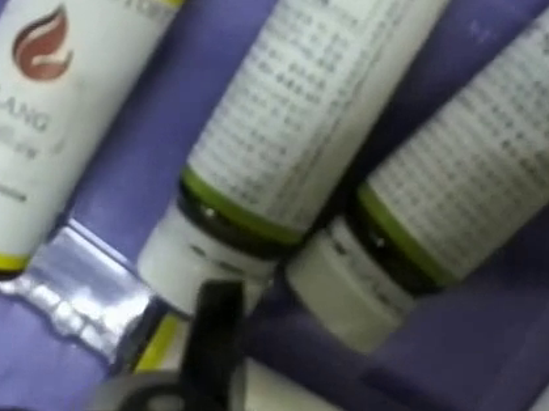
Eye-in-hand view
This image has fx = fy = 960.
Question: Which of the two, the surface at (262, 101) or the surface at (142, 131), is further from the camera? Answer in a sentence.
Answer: Given the surface at (262, 101) and the surface at (142, 131), the farther one from the lens is the surface at (142, 131).

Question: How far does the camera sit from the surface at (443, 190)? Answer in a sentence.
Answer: The scene depth at the surface at (443, 190) is 6.1 inches.

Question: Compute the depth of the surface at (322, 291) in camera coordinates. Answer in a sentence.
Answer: The z-distance from the camera to the surface at (322, 291) is 6.4 inches.

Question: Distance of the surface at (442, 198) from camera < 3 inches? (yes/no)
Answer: No

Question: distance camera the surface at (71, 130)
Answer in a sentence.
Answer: Relative to the camera, the surface at (71, 130) sits at a depth of 6.3 inches.

